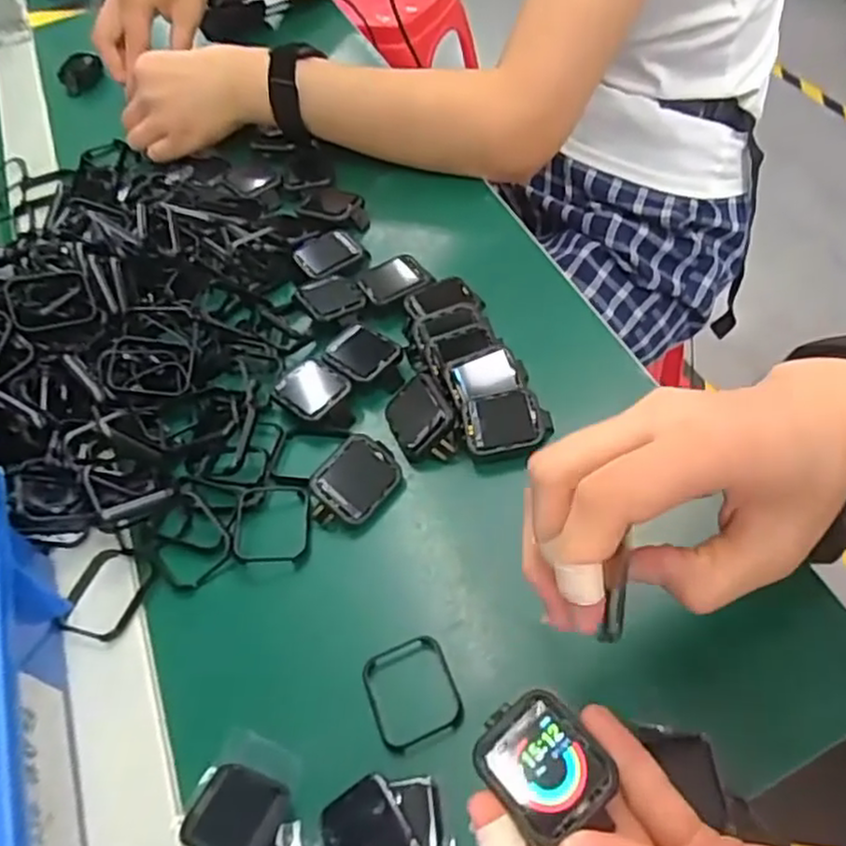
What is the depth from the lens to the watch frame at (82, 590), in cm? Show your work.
Opposite edges: (132, 549), (83, 637)
Physical span parallel to the image plane ≈ 5.0 cm
Span in the image = √((132 − 83)² + (637 − 549)²) = 101 px
Focal length ≈ 710 px
Depth = focal length × physical span / span in the image = 710 × 5.0 / 101 = 35.1 cm
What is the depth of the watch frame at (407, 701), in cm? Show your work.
Opposite edges: (392, 647), (429, 738)
Physical span parallel to the image plane ≈ 4.4 cm
Span in the image = √((429 − 392)² + (738 − 647)²) = 98 px
Depth = focal length × physical span / span in the image = 710 × 4.4 / 98 = 31.9 cm
